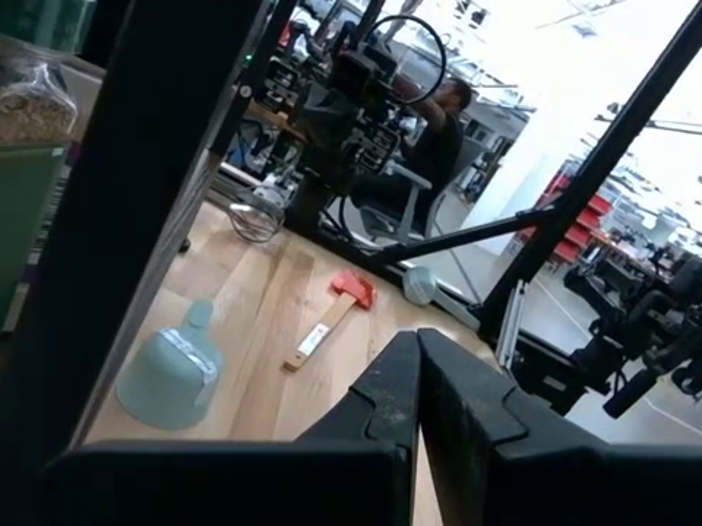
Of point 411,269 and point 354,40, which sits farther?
point 411,269

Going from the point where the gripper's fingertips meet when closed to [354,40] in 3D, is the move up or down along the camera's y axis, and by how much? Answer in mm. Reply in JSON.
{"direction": "up", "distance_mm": 306}

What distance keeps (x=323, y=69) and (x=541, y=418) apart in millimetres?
588

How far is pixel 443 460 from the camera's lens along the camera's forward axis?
0.082 metres

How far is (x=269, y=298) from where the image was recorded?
1.676ft

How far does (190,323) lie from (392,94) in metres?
0.379

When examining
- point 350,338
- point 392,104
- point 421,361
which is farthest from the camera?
point 392,104

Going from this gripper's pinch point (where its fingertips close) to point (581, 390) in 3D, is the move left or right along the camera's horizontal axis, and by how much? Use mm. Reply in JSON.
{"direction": "right", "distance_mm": 404}

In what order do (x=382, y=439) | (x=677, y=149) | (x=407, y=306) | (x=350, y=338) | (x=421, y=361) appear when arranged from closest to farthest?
(x=382, y=439), (x=421, y=361), (x=350, y=338), (x=407, y=306), (x=677, y=149)

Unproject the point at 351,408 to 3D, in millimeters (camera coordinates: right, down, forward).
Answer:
(0, 21, 68)

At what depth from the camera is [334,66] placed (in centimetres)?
56.9

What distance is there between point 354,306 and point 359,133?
0.708 ft

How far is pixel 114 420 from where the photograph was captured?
28.6 centimetres

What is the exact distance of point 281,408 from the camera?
36.9 cm

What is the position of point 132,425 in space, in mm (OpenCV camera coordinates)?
(-131, 98, 289)

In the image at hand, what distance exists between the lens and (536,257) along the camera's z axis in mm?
742

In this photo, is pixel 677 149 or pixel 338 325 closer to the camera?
pixel 338 325

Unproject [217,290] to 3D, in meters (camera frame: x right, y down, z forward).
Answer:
(-0.131, 0.027, 0.472)

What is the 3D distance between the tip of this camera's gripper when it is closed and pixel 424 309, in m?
0.639

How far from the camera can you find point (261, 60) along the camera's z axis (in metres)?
0.576

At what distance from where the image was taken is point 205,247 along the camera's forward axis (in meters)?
0.538

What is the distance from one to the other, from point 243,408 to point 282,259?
0.296 m

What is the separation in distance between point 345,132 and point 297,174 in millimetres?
188

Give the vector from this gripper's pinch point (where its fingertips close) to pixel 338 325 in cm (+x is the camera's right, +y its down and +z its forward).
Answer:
(-2.9, 5.0, 43.1)

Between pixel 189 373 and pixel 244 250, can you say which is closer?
pixel 189 373

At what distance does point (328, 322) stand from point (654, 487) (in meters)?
0.491

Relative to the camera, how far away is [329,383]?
0.429 m
